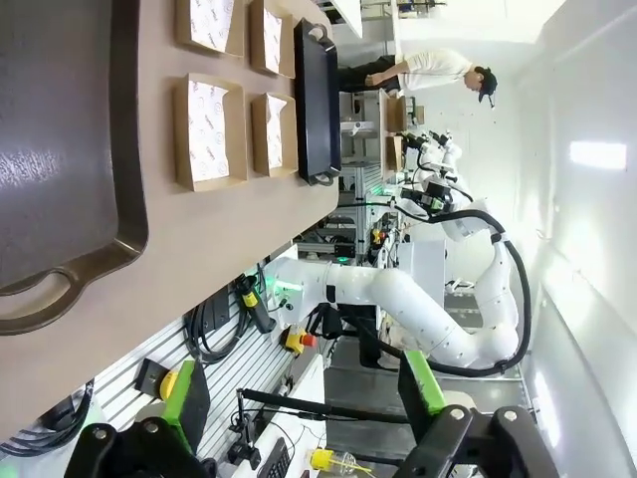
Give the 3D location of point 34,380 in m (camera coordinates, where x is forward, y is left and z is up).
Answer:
(0.232, 0.243, -0.117)

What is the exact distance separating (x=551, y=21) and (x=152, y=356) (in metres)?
4.05

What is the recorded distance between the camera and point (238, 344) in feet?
2.86

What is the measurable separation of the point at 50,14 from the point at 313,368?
126.3 centimetres

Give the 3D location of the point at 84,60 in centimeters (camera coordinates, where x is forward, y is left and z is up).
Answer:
(26.2, 21.7, 17.7)

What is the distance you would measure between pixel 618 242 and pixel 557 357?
1.46m

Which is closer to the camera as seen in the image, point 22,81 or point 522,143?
point 22,81

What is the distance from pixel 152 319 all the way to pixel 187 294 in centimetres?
7.4

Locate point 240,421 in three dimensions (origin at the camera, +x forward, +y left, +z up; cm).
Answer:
(77.3, 17.0, -41.4)

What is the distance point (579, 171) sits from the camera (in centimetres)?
247.6

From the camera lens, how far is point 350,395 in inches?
141.79

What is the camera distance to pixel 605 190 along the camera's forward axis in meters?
2.06

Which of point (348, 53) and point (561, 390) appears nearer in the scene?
point (561, 390)

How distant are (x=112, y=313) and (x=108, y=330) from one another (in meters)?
0.02

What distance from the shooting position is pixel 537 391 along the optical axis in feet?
10.34

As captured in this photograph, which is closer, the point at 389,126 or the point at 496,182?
the point at 389,126

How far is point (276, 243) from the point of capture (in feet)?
2.38

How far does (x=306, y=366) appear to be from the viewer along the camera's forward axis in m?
1.24

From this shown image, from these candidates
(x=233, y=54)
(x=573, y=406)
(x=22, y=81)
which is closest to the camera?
(x=22, y=81)

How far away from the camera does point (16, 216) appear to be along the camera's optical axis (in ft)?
0.72

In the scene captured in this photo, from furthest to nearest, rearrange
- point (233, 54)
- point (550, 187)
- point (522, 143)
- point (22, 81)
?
point (522, 143)
point (550, 187)
point (233, 54)
point (22, 81)

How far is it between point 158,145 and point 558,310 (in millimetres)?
3655

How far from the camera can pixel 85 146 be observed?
0.28m
